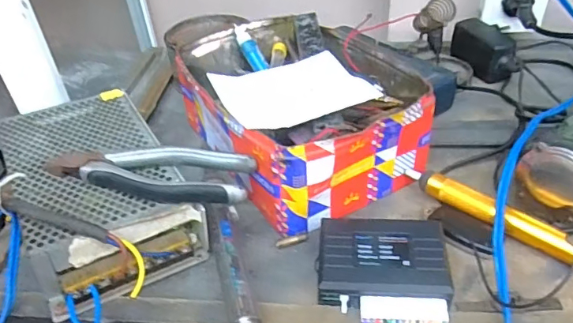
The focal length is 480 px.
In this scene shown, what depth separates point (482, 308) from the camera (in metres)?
0.31

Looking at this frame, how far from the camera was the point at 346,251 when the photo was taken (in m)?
0.32

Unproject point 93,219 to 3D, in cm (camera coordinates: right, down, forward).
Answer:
(-13.1, 3.9, 32.6)

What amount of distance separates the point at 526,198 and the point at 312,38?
244 mm

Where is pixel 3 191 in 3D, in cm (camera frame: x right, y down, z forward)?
(-20.8, 2.2, 35.4)

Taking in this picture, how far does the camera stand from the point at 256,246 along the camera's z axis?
1.211ft

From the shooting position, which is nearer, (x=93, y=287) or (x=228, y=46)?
(x=93, y=287)

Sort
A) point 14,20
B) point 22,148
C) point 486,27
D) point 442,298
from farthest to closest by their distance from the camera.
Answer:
point 486,27 > point 14,20 > point 22,148 > point 442,298

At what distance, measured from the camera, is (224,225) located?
36.0cm

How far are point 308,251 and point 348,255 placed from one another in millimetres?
47

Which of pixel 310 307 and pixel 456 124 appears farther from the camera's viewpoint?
pixel 456 124

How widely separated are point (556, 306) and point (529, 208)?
84 millimetres

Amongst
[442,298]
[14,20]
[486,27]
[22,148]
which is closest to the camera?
[442,298]

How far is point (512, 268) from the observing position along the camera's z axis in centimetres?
33.7

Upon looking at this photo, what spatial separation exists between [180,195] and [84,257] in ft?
0.24

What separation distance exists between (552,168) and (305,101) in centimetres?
18.9

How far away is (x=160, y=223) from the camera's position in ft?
1.11

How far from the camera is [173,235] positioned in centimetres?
34.7

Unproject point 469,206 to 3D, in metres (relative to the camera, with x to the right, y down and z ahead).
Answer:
(0.139, 0.034, 0.364)

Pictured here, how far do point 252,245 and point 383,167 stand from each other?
122 mm

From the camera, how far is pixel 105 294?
12.68 inches

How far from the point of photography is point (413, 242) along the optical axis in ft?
1.07
